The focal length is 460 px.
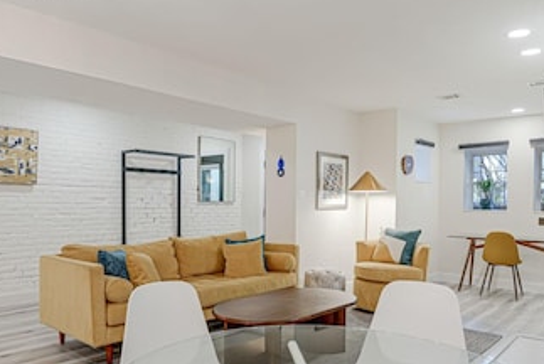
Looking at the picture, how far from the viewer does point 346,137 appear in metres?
6.30

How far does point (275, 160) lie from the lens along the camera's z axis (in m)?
5.66

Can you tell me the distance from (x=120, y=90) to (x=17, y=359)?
87.0 inches

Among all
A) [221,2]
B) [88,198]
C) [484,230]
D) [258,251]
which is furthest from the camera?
[484,230]

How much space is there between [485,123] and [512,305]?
2.85 m

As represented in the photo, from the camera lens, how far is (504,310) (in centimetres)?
500

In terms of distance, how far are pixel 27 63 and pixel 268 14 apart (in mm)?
1659

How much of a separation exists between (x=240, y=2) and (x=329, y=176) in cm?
325

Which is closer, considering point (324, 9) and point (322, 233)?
point (324, 9)

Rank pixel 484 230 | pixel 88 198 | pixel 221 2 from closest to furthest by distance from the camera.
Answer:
pixel 221 2 < pixel 88 198 < pixel 484 230

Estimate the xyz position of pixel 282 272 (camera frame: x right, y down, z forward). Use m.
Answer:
(0.10, 0.94, 4.67)

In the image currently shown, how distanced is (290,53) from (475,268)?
4645 mm

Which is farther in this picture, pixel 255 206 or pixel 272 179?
pixel 255 206

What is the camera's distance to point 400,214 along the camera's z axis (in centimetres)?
625

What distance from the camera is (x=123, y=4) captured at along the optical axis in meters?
3.02

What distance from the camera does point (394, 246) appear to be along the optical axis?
19.5ft

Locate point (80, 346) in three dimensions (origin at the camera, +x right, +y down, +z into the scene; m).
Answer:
(-1.53, 1.32, 3.51)

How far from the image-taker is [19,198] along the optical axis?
498 cm

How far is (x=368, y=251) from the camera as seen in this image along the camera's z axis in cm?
539

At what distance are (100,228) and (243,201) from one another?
2.50 m

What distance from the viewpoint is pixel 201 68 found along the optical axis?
424 cm

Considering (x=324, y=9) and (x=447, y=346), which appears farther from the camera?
(x=324, y=9)

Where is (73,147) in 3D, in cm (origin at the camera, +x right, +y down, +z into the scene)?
(-240, -40, 546)
